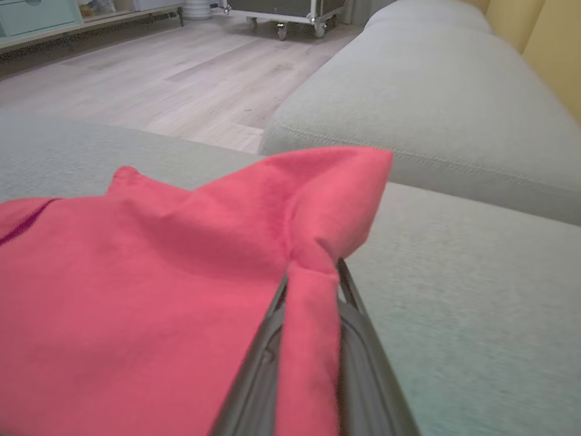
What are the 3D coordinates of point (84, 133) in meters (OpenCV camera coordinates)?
(-0.239, -0.097, 0.367)

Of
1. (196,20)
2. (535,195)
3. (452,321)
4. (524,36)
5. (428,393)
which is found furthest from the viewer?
(196,20)

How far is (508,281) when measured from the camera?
0.620ft

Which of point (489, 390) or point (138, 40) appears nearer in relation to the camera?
point (489, 390)

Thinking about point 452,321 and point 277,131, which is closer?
point 452,321

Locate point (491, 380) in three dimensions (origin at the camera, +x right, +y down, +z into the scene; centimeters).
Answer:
(10.2, 8.2, 13.6)

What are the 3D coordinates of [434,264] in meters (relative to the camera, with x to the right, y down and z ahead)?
(0.100, 0.032, 0.199)

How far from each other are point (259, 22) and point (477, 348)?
123.00 inches

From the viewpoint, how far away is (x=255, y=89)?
154.9 cm

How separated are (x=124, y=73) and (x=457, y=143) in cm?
180.2

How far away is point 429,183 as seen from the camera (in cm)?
41.1

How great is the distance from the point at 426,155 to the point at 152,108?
1.266 meters

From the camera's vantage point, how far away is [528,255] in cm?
21.4

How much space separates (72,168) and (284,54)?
2.053 meters

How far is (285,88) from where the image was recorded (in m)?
1.565

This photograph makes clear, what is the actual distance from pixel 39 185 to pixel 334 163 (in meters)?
0.273

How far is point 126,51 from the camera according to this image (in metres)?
2.014

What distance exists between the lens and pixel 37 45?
210.4cm

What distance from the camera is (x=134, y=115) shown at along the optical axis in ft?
4.206

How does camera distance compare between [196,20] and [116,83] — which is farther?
[196,20]

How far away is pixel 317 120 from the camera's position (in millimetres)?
469

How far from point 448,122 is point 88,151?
0.465 metres

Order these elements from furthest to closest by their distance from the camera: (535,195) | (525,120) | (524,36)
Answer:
(524,36), (525,120), (535,195)
